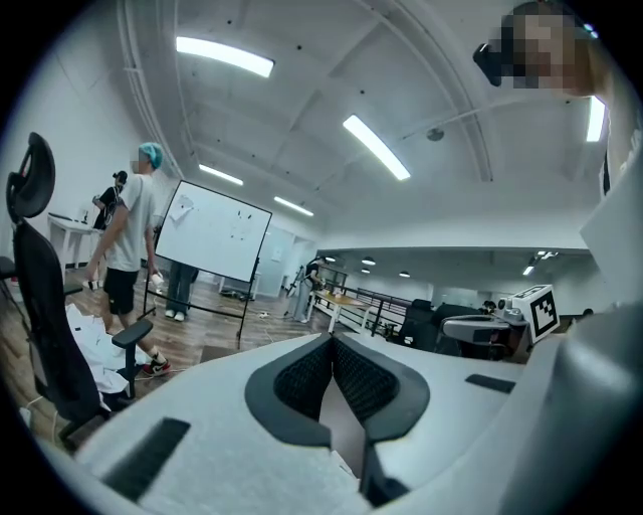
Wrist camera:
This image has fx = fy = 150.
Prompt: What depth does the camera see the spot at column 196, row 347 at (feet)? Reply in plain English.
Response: 4.0 ft.

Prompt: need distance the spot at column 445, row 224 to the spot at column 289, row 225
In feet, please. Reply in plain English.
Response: About 14.8 ft apart.

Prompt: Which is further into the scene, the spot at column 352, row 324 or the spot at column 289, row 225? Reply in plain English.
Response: The spot at column 289, row 225 is the more distant one.

